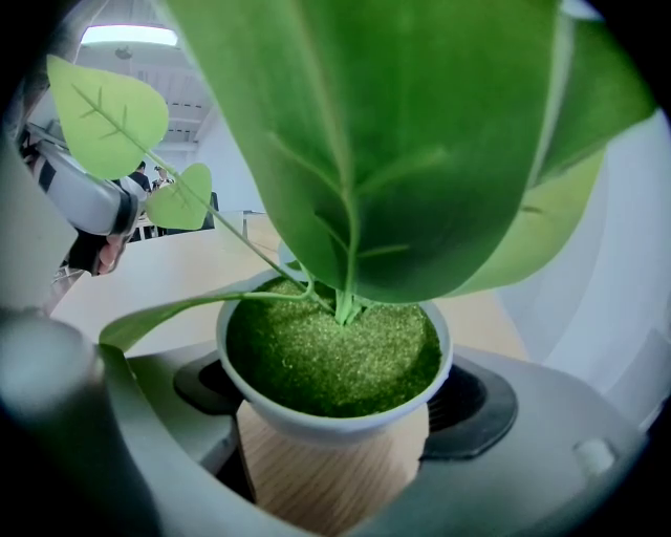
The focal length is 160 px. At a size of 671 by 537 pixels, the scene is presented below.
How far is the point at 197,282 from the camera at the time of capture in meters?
0.19

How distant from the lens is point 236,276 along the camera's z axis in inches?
8.90

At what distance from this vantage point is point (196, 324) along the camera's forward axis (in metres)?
0.12

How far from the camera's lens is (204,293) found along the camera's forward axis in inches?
6.85

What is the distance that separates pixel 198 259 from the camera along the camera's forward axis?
0.27m

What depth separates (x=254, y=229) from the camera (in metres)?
0.40
